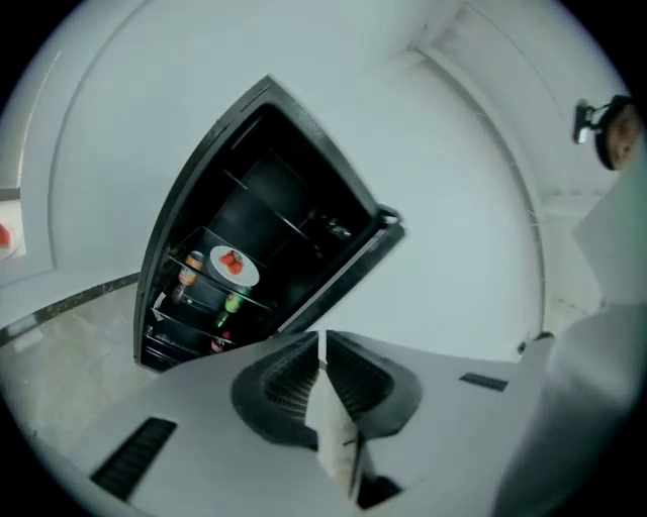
Measured from the camera, the farther of point <391, 214> and point <188, 278> is point <188, 278>.
Measured from the camera, the farther of point <373, 231> and point <219, 319> is point <219, 319>.
Measured from the camera, the farther of point <299, 319> and point <329, 152> is point <299, 319>.
The camera is separated from point <229, 270> by 35.4 centimeters.
